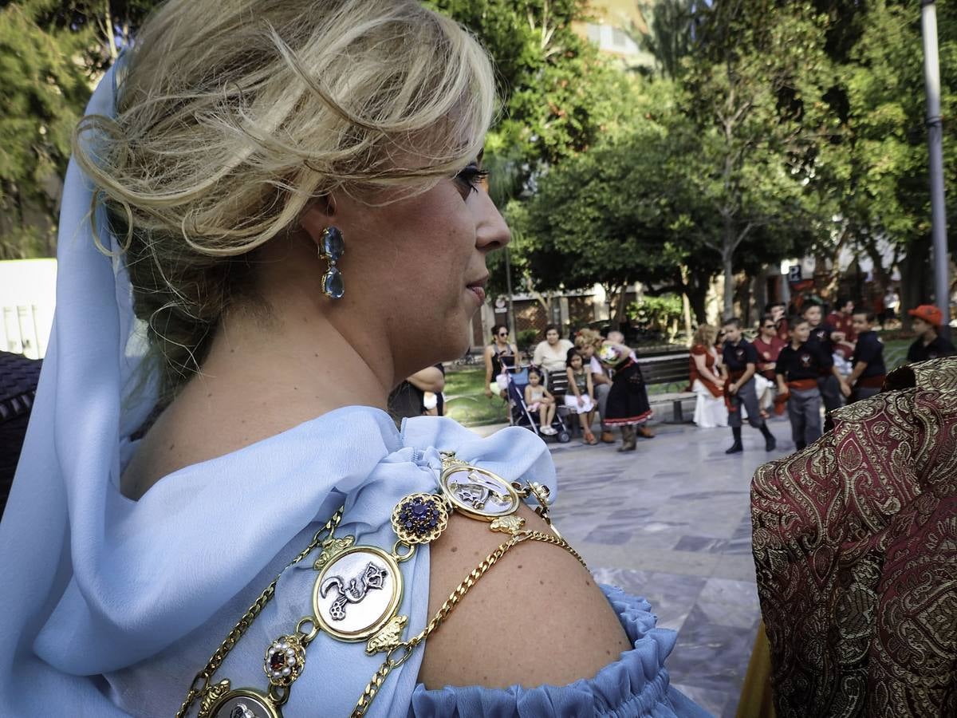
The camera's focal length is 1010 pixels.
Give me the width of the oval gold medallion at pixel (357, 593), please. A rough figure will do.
roughly 5 cm
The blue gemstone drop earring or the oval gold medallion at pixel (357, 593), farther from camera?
the blue gemstone drop earring
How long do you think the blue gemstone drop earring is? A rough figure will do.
roughly 4 cm
